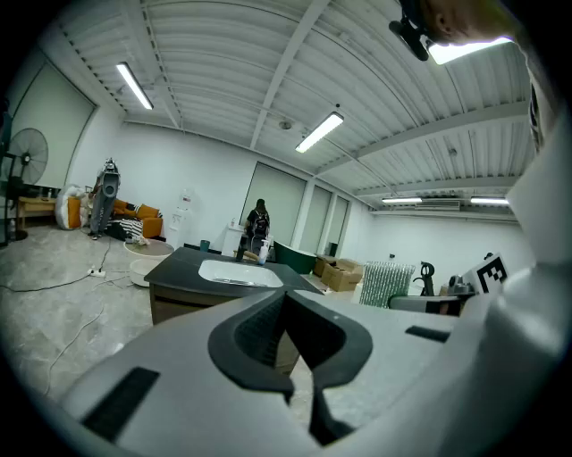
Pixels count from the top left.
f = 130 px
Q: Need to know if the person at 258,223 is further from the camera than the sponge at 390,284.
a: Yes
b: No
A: a
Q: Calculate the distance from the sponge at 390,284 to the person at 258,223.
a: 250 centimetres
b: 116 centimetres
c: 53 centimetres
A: a
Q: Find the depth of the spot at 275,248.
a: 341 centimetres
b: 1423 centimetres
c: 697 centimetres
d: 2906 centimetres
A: a
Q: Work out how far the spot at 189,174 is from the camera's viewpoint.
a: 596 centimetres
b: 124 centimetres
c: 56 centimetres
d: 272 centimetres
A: d
